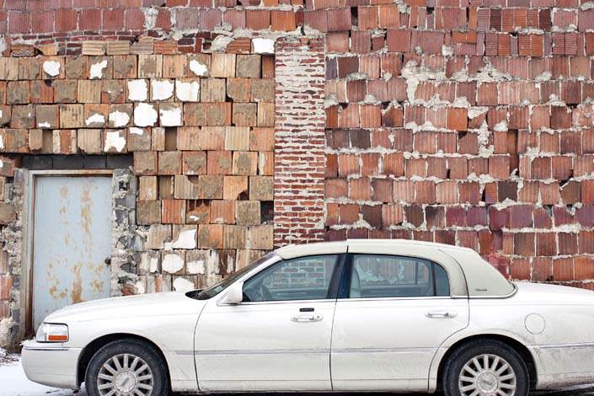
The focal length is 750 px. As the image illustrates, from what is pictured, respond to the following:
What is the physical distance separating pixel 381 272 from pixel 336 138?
370 cm

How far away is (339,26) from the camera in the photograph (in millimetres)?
9827

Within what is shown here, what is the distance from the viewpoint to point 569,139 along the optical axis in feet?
31.8

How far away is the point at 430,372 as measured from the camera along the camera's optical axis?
606 centimetres

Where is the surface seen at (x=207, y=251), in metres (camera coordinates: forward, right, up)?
(9.75, -1.15, -0.69)

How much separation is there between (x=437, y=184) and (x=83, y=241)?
4735 mm

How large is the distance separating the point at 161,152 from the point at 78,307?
11.9 ft

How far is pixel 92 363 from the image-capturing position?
20.4 ft

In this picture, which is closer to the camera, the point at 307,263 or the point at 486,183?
the point at 307,263

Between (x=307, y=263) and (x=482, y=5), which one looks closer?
(x=307, y=263)

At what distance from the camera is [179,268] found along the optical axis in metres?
9.76

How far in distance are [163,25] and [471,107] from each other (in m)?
4.20

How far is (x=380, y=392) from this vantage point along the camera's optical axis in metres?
6.89

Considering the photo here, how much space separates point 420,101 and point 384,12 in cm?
126

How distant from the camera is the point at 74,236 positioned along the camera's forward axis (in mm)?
10109

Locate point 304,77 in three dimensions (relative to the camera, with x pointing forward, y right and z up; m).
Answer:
(9.82, 0.10, 1.57)

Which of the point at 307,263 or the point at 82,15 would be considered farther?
the point at 82,15

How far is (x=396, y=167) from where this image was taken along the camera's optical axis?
9.69 metres

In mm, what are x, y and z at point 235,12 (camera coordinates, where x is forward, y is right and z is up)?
(9971, -814, 2459)

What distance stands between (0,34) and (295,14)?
399 centimetres

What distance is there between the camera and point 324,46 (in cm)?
984
